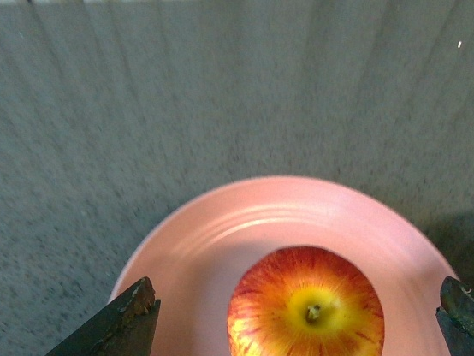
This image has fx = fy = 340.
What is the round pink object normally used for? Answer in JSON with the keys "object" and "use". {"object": "plate", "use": "holding or serving food"}
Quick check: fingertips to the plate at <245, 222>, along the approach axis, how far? Something like 114 mm.
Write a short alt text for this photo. A red and yellow apple sits on a pink plate on a dark grey surface, with dark gripper fingers at the edges.
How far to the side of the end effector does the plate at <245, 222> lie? That's 19 mm to the left.
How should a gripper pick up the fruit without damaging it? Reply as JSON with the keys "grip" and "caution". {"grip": "Close the fingers gently around opposite sides of the fruit and lift straight up", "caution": "Avoid squeezing hard, as it could bruise, and don't let it roll away"}
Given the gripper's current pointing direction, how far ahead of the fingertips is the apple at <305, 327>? Approximately 16 mm.
